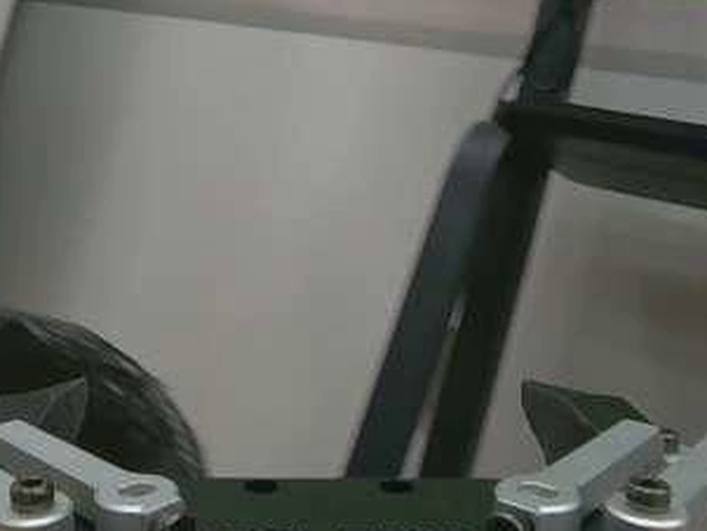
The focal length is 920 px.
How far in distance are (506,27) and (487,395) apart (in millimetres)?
405

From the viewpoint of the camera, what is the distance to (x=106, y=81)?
125.3cm

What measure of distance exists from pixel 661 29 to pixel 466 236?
0.37 metres

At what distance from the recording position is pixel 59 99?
1.29 m

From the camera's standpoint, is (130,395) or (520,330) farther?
(520,330)

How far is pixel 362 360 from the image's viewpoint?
1.04 m

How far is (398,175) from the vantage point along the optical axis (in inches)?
40.81

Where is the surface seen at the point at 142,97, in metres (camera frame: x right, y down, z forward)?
(-0.290, -0.230, 1.220)

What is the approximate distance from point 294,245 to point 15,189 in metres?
0.50

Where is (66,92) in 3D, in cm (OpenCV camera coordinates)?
(-41.9, -25.2, 128.9)

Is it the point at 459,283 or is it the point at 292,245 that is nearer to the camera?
the point at 459,283

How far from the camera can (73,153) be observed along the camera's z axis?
1271mm

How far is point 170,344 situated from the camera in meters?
1.16

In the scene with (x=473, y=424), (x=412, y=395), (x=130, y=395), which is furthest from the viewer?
(x=473, y=424)

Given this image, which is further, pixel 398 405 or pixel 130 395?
pixel 398 405

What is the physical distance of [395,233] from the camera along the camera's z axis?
103.2 centimetres

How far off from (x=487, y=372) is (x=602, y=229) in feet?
0.68

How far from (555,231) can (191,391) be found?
484 mm

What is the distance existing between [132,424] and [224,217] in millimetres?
820

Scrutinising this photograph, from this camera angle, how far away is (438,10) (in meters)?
1.03

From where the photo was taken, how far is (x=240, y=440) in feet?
3.62

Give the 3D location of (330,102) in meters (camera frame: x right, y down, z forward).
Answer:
(-0.030, -0.195, 1.084)

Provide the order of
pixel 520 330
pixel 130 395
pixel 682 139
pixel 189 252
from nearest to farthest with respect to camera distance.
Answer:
pixel 130 395, pixel 682 139, pixel 520 330, pixel 189 252
